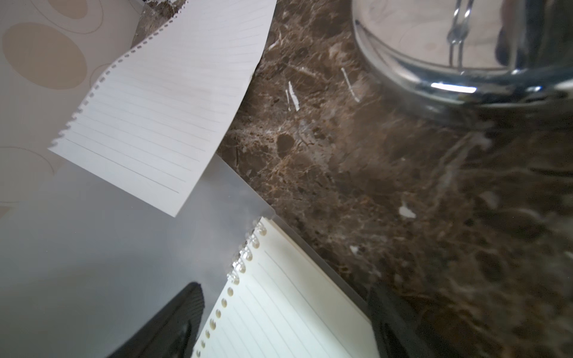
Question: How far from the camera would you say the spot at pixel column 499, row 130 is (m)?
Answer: 0.083 m

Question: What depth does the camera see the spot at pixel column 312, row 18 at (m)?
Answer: 0.151 m

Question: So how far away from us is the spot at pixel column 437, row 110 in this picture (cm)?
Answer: 8.9 cm

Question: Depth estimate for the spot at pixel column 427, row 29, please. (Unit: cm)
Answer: 8.7 cm

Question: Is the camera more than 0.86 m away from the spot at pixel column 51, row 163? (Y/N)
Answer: N

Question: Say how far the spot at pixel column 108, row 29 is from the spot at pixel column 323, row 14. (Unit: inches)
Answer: 21.5 in

